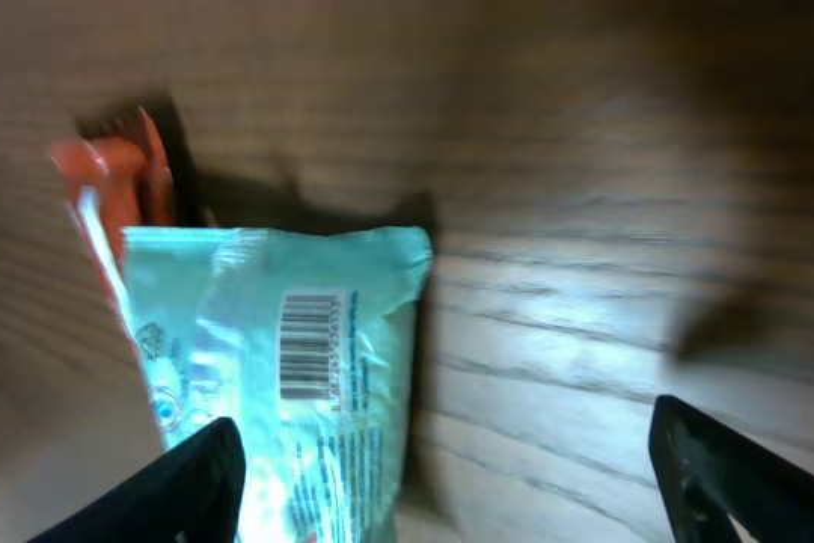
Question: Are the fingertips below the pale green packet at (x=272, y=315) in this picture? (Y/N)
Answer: Y.

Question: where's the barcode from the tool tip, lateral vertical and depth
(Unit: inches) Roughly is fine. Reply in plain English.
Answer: Should be 1 inch to the left, 1 inch up and 1 inch forward.

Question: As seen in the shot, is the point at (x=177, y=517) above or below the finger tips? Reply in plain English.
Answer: In the shot, the point at (x=177, y=517) is below the finger tips.

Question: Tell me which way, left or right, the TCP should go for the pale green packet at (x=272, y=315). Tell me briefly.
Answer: The pale green packet? left.

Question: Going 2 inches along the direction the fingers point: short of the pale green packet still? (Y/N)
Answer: N

